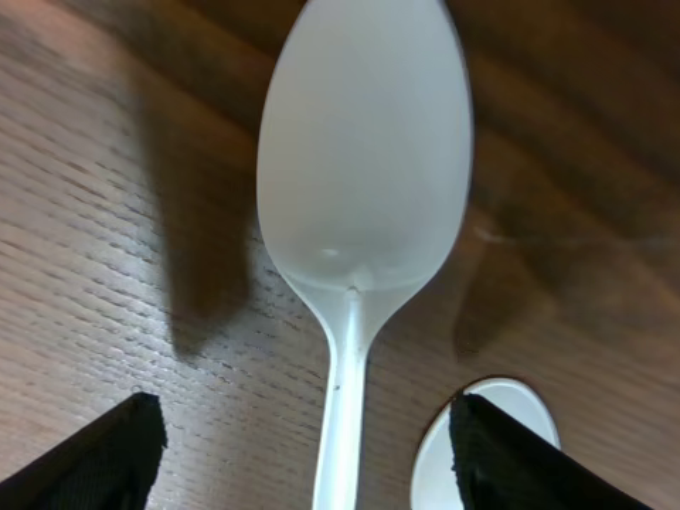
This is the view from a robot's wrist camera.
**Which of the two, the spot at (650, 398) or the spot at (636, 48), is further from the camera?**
The spot at (650, 398).

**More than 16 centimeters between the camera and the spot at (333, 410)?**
No.

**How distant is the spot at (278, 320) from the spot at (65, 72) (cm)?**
6.3 centimeters.

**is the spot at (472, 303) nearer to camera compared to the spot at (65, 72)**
No.

